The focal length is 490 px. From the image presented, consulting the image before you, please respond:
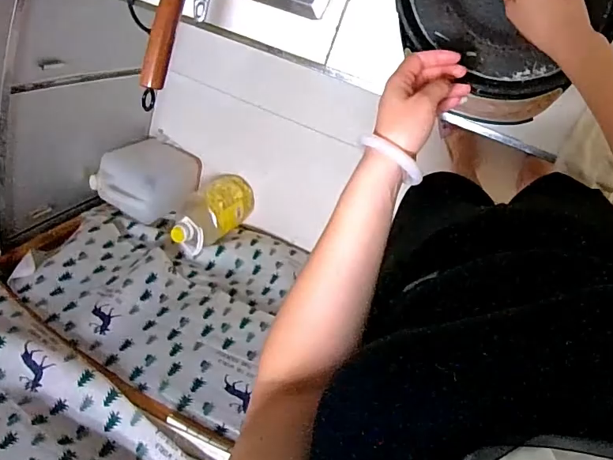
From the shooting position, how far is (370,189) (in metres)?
0.41

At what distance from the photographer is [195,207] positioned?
4.241 feet

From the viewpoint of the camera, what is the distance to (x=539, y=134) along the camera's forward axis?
1.829 feet

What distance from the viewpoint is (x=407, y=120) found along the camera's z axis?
1.377ft

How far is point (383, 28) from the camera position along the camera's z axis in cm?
58.4

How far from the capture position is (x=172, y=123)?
148.6cm

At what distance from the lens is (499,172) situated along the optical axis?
1.17 meters

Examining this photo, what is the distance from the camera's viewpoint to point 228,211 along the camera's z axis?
137.1 cm

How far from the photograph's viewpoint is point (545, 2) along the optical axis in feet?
1.16
